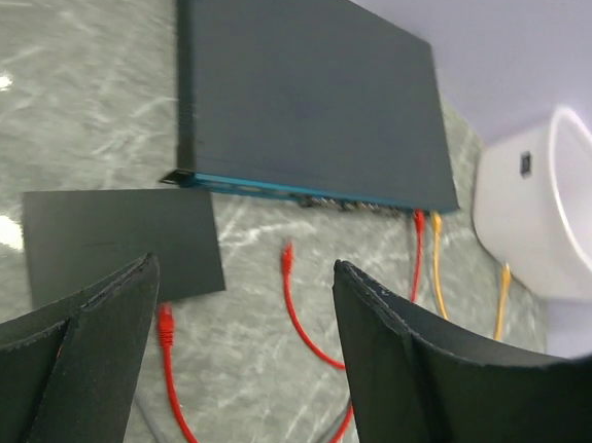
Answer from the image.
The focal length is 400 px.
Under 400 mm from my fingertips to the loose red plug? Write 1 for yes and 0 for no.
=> 1
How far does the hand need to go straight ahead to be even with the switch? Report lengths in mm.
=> The gripper's remaining advance to be level with the switch is 328 mm.
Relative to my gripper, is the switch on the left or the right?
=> With the gripper as reference, the switch sits to the right.
